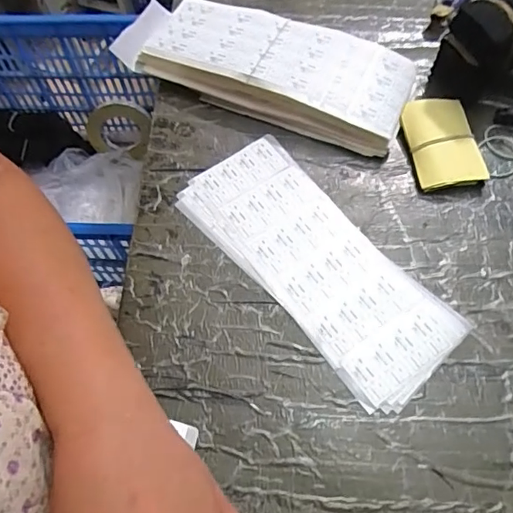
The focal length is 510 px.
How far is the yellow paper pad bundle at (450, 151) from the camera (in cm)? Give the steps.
Edge pixels: (429, 98), (456, 185)
Actual size ≈ 8.5 cm
Size in the image = √((456 − 429)² + (185 − 98)²) = 91 px
Distance from the camera = focal length × actual size ÷ size in the image = 510 × 8.5 ÷ 91 = 47.6 cm
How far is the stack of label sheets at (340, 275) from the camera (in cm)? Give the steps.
Edge pixels: (214, 165), (428, 379)
Actual size ≈ 25.9 cm
Size in the image = √((428 − 214)² + (379 − 165)²) = 303 px
Distance from the camera = focal length × actual size ÷ size in the image = 510 × 25.9 ÷ 303 = 43.6 cm
